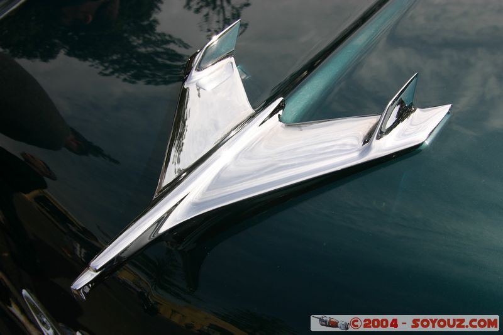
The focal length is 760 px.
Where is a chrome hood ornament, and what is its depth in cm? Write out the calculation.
Position in the image: (251, 149)
Opposite edges: (71, 285), (449, 105)
Apparent size = √((449 - 71)² + (285 - 105)²) = 419 px
Physical size ≈ 36.0 cm
Distance = focal length · physical size / apparent size = 760 · 36.0 / 419 = 65.3 cm
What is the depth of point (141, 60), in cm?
74.6
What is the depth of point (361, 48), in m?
0.785
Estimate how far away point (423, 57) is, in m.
0.746
